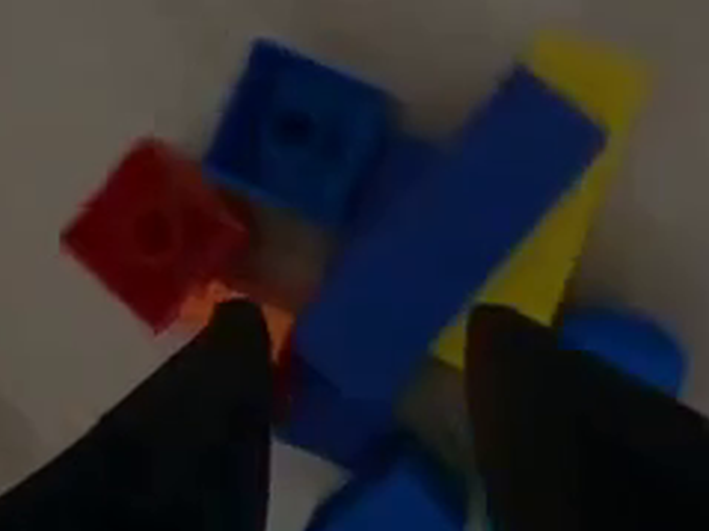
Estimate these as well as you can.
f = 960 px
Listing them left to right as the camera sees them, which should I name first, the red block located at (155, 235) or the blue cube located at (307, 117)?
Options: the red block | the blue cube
the red block
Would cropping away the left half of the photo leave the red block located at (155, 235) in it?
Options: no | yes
no
